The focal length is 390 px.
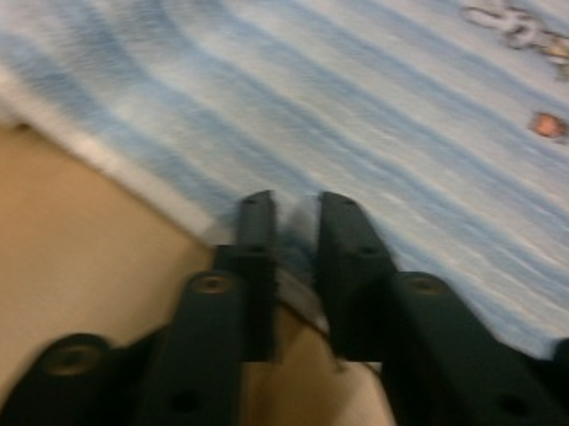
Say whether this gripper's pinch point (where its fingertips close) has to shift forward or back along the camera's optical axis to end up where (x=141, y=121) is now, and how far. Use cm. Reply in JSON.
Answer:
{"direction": "forward", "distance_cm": 2.2}

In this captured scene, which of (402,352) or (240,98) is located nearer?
(402,352)

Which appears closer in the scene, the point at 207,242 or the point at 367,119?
the point at 207,242

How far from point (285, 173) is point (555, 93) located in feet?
0.373

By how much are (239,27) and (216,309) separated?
0.418 feet

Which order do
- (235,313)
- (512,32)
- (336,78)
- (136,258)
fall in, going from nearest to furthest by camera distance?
(235,313), (136,258), (336,78), (512,32)

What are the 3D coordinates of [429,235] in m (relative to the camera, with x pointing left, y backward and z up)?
(-0.042, -0.115, -0.006)

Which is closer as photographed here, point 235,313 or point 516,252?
point 235,313

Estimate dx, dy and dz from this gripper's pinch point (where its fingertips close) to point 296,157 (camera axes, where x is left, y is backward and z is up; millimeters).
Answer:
(-1, -9, 25)

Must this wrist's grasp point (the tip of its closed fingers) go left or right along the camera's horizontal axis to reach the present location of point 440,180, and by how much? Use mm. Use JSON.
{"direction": "right", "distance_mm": 46}

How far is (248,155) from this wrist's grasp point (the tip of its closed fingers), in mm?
30

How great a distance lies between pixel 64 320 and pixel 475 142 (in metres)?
0.143

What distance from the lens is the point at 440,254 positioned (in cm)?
11.2

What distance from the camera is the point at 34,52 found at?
0.130 m

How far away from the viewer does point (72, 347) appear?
0.191ft

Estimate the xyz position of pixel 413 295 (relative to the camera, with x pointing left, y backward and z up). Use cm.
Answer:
(-2.3, -7.0, -1.5)

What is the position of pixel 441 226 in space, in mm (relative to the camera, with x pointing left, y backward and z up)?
(-46, -117, -4)

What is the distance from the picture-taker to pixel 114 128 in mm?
133

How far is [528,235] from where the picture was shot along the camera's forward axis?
0.118 metres

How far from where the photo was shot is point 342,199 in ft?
0.344

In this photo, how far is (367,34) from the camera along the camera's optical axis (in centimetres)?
15.8

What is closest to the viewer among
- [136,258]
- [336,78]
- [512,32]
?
[136,258]

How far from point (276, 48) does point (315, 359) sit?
116 mm

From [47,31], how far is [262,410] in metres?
0.144

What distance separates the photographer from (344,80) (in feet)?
0.464

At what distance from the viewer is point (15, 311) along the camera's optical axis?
10.7cm

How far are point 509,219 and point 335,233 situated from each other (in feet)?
0.214
